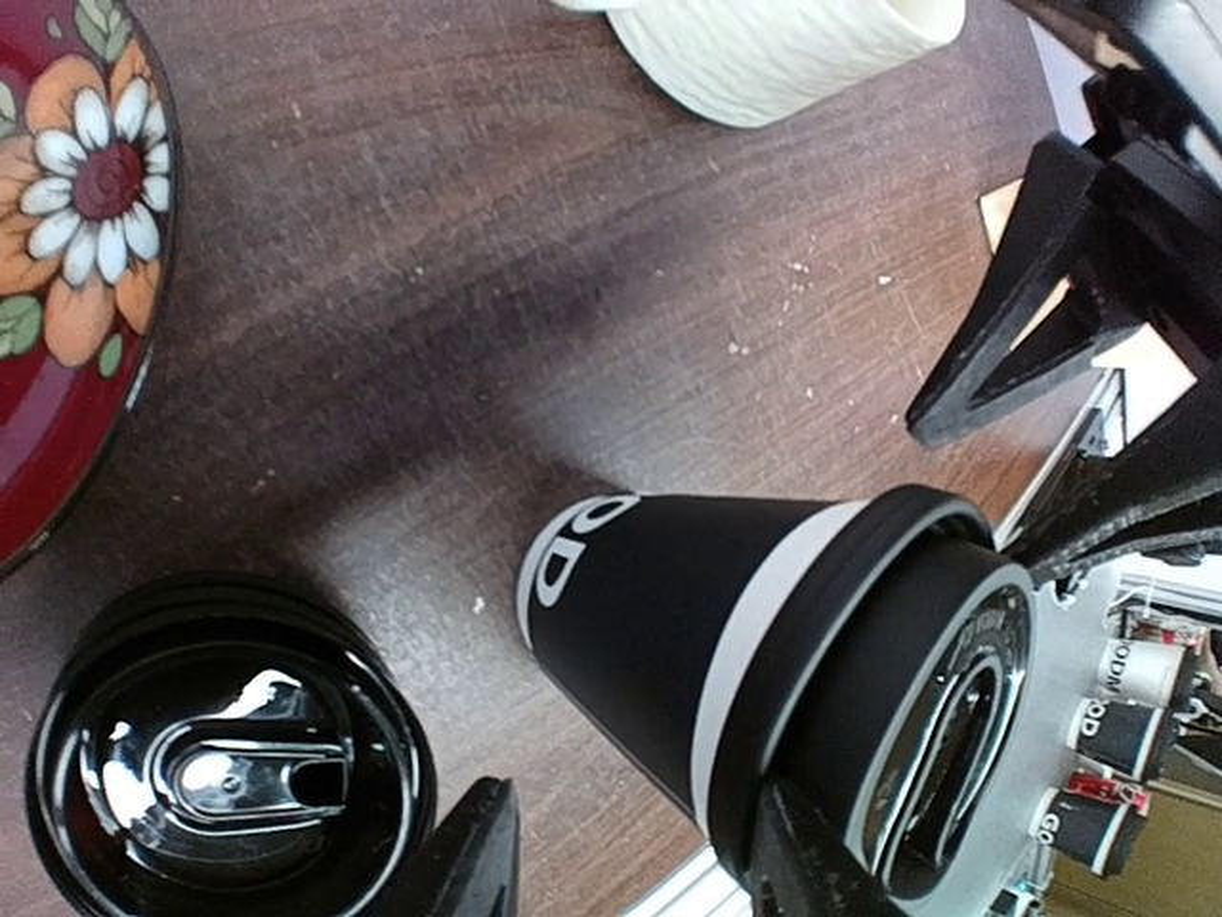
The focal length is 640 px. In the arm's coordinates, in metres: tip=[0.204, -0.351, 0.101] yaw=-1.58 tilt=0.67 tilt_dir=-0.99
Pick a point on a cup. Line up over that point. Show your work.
Cup: pixel (745, 62)
Where the gripper would land: (448, 644)
Offset right in the image: about 0.074 m
Offset up in the image: about 0.173 m
Image right, in the arm's axes = (cos(yaw), sin(yaw)) = (cos(-1.58), sin(-1.58)) = (-0.009, -1.000)
Image up, in the arm's axes = (-sin(yaw), cos(yaw)) = (1.000, -0.009)
Move = offset right * image right + offset up * image up = 0.074 * (-0.009, -1.000) + 0.173 * (1.000, -0.009) = (0.172, -0.076) m
Goal = tip + move = (0.204, -0.351) + (0.172, -0.076) = (0.376, -0.427) m
Distance to move = sqrt(0.172^2 + (-0.076)^2) = 0.188 m
Lined up before moving (within 0.02 m)? 0.188 >= 0.02, so no
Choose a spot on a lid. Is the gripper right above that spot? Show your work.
Lid: pixel (231, 763)
Where the gripper would land: (448, 644)
Offset right in the image: about -0.063 m
Offset up in the image: about -0.011 m
Image right, in the arm's axes = (cos(yaw), sin(yaw)) = (cos(-1.58), sin(-1.58)) = (-0.009, -1.000)
Image up, in the arm's axes = (-sin(yaw), cos(yaw)) = (1.000, -0.009)
Move = offset right * image right + offset up * image up = -0.063 * (-0.009, -1.000) + (-0.011) * (1.000, -0.009) = (-0.010, 0.063) m
Goal = tip + move = (0.204, -0.351) + (-0.010, 0.063) = (0.194, -0.288) m
Distance to move = sqrt((-0.010)^2 + 0.063^2) = 0.064 m
Lined up (within 0.02 m)? 0.064 >= 0.02, so no
